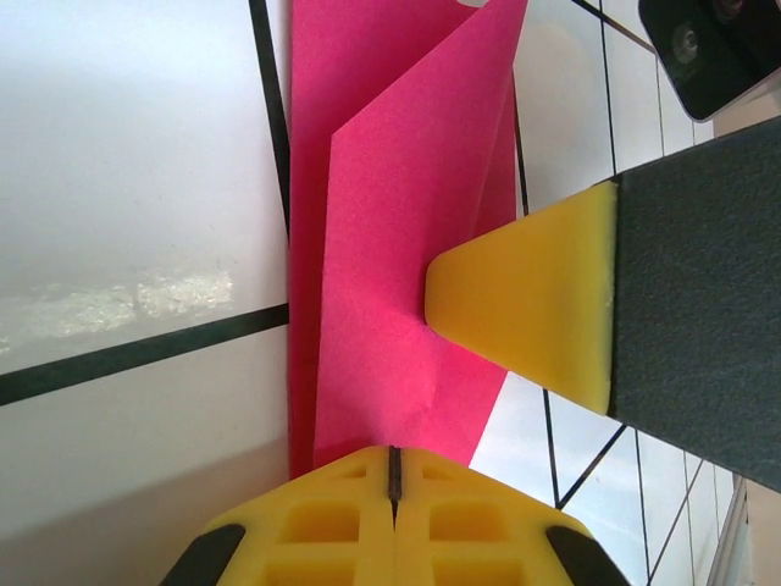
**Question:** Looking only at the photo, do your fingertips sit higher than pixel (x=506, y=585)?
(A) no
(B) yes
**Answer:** B

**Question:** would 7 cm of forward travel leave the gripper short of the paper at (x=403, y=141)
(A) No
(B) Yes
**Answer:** A

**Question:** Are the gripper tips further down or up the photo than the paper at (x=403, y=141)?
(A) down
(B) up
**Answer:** A

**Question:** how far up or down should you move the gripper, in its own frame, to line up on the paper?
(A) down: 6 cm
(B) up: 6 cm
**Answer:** B

